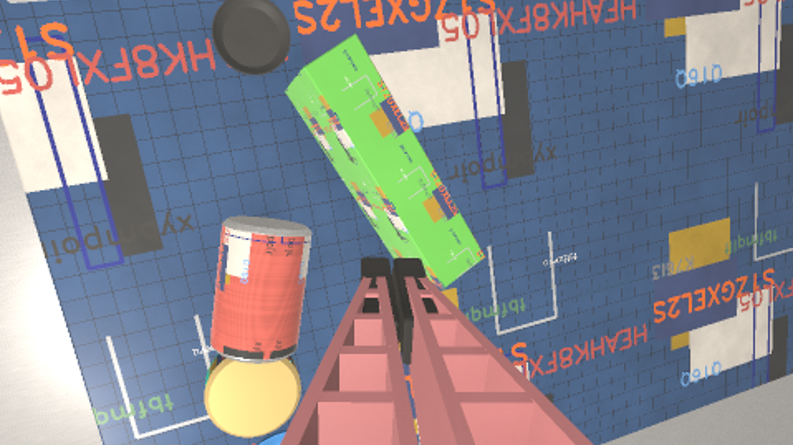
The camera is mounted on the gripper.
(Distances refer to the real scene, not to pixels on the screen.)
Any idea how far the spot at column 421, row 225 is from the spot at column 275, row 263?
about 4.5in

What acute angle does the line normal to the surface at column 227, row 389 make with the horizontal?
about 90°

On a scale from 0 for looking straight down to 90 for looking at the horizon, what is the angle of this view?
about 22°

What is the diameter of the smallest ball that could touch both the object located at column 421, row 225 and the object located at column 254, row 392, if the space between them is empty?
about 5.4in

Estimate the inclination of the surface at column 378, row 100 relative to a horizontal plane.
about 0°

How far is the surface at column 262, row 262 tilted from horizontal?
about 7°

